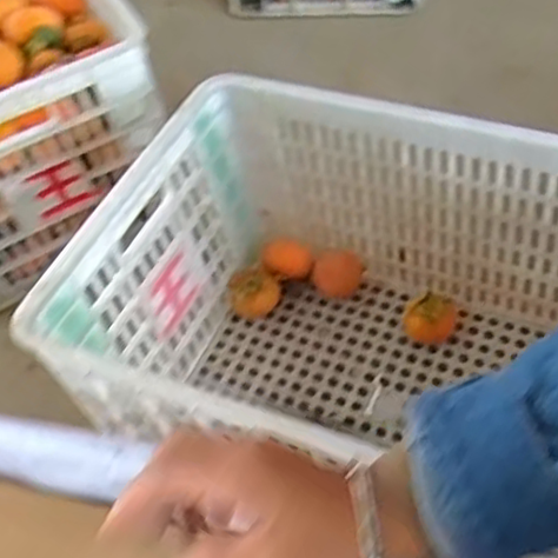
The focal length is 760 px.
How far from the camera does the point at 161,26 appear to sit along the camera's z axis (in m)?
1.28

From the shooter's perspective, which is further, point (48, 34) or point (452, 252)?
point (48, 34)

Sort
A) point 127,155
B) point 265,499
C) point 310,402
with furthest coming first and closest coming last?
1. point 127,155
2. point 310,402
3. point 265,499

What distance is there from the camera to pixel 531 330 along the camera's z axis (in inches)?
32.32

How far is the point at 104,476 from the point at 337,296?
393mm

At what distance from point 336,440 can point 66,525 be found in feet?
0.76

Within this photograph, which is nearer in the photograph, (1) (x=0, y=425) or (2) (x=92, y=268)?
(1) (x=0, y=425)

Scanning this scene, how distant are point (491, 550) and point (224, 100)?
1.747ft

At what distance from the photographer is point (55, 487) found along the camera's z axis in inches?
23.88

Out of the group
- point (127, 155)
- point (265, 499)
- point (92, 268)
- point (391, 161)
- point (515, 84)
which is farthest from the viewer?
point (515, 84)

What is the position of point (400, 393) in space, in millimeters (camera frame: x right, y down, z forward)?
(131, 122, 808)

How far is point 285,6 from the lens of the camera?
1221 mm

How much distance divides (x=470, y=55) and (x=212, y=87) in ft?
1.92

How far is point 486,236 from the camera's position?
0.76m

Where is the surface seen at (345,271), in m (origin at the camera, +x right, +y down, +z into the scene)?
(0.078, -0.009, 0.883)

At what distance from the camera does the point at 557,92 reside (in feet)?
3.82

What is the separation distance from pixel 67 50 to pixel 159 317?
1.180 ft

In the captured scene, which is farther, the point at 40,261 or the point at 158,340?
the point at 40,261

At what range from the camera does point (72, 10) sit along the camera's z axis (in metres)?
0.99

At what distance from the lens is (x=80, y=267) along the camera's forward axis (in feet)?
2.16

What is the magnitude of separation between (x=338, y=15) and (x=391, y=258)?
0.54 metres

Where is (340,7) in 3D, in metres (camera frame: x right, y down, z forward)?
(0.099, -0.431, 1.196)

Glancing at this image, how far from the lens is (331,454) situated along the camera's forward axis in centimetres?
50.6
